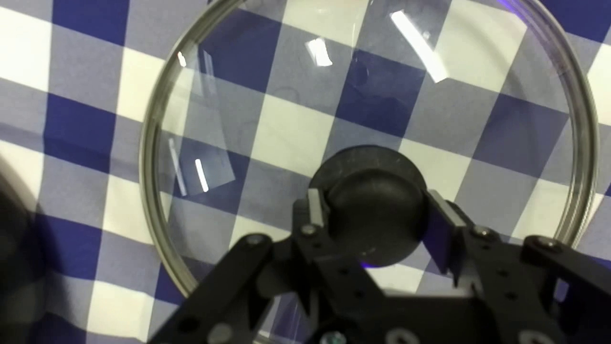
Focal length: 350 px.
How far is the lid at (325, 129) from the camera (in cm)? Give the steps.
Actual size ≈ 24.3 cm
Edges: (141, 154), (589, 95)
Apparent size = sqrt((589 - 141)^2 + (154 - 95)^2) = 452 px
Depth = focal length * actual size / apparent size = 350 * 24.3 / 452 = 18.8 cm
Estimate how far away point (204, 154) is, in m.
0.219
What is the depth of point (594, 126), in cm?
18.1
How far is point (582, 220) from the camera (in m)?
0.195
